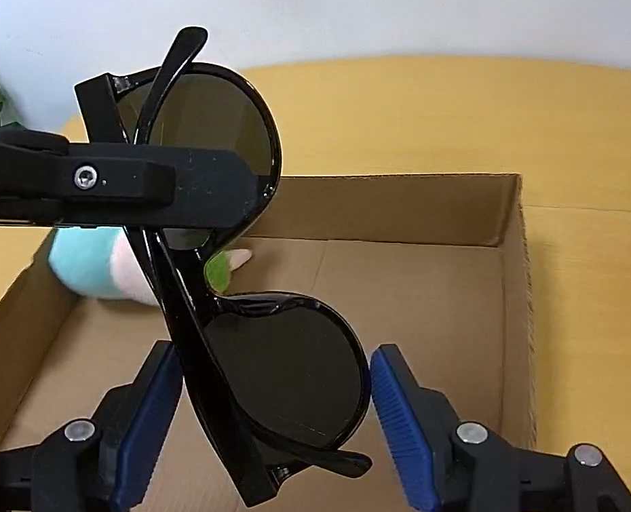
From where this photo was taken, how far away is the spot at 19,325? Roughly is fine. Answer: 34 cm
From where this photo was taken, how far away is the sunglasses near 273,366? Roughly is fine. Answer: 11 cm
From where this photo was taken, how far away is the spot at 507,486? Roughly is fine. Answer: 6 cm
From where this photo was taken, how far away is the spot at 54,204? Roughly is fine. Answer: 7 cm
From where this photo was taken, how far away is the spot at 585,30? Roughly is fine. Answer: 54 cm
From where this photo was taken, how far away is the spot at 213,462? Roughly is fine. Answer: 27 cm
